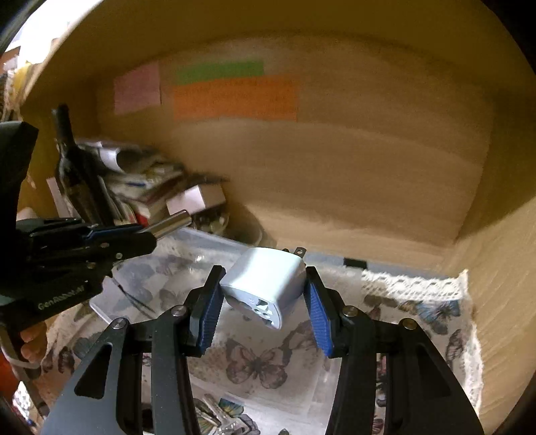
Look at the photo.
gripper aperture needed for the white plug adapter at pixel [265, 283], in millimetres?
My estimate is 39 mm.
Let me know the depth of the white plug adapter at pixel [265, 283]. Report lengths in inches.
Around 3.7 in.
